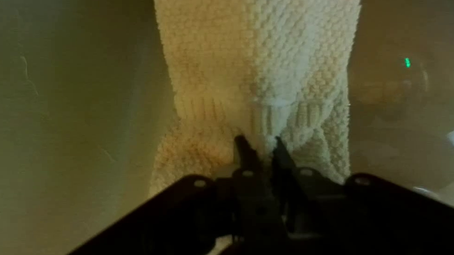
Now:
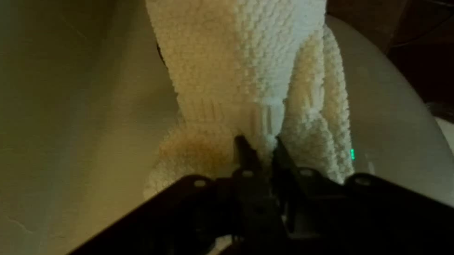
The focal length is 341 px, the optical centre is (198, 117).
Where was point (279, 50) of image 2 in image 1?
moved
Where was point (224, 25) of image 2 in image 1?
moved
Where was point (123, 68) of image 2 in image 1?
hidden
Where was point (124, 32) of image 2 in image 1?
out of view
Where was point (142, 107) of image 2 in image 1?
hidden
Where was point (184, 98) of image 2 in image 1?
moved
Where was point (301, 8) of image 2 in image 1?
moved
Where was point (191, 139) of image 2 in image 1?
moved
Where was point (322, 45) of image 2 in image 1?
moved
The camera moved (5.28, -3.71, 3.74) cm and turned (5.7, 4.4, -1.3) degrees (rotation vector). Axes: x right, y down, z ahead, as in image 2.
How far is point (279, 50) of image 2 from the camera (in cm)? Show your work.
Same point in image 1: it moved, so can't triangulate
Estimated depth: about 14.9 cm
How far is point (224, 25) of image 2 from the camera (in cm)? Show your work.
Same point in image 1: it moved, so can't triangulate
Estimated depth: about 14.4 cm
